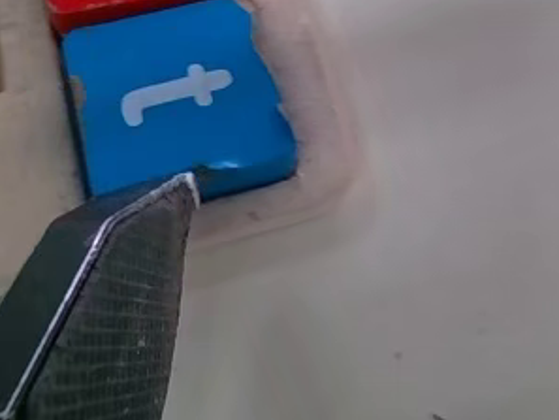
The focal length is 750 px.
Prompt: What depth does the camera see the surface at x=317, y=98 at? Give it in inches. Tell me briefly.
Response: From the viewpoint of this photo, the surface at x=317, y=98 is 5 in away.

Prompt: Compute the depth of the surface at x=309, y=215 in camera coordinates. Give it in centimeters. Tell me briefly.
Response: The camera sees the surface at x=309, y=215 at a depth of 12 cm.

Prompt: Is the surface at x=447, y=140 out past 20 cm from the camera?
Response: no

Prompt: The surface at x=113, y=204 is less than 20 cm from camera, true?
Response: yes

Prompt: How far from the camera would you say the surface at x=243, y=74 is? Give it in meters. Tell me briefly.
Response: The camera sees the surface at x=243, y=74 at a depth of 0.12 m.

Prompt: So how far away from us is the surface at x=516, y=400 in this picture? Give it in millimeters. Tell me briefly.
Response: From where the picture was taken, the surface at x=516, y=400 is about 115 mm away.

